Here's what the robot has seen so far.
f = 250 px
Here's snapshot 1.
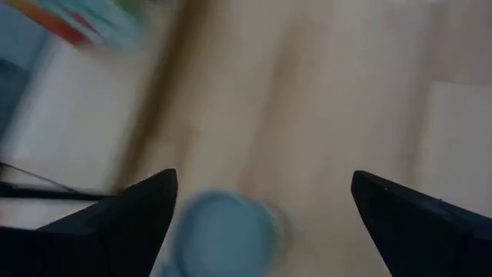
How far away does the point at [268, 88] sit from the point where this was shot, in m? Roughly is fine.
0.25 m.
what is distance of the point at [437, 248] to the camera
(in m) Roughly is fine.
0.07 m.
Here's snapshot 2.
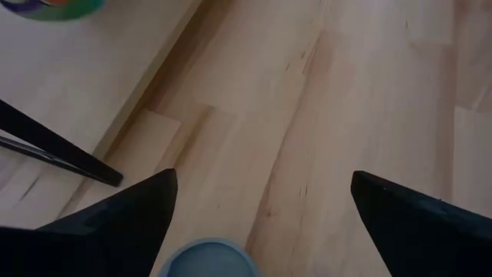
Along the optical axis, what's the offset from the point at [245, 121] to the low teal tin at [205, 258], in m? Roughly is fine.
-0.07 m.
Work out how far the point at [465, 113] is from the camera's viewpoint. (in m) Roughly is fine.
0.22 m.
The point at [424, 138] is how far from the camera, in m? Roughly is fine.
0.21 m.
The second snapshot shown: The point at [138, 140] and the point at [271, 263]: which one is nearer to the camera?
The point at [271, 263].
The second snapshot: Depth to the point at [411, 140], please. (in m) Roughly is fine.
0.21 m.
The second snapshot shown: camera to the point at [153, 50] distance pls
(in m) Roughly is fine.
0.20 m.
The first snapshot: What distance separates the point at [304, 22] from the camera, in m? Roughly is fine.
0.26 m.
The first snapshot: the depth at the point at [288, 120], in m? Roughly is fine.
0.24 m.
